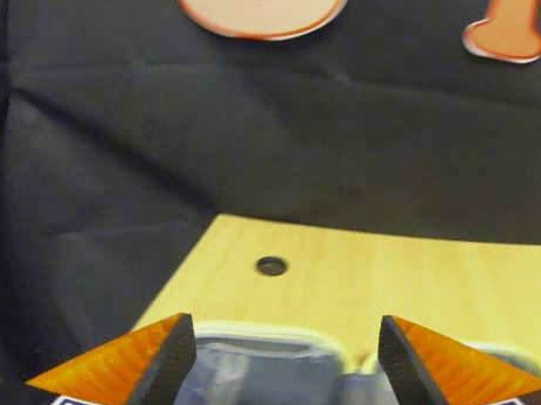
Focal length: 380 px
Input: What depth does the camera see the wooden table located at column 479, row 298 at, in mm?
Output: 523 mm
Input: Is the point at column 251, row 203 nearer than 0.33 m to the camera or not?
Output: No
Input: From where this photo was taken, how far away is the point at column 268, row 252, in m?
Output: 0.665 m
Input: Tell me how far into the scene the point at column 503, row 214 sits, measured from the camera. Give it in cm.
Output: 58.0 cm
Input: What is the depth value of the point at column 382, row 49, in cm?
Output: 47.6 cm
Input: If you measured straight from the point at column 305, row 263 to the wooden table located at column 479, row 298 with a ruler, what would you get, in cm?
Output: 30.4 cm
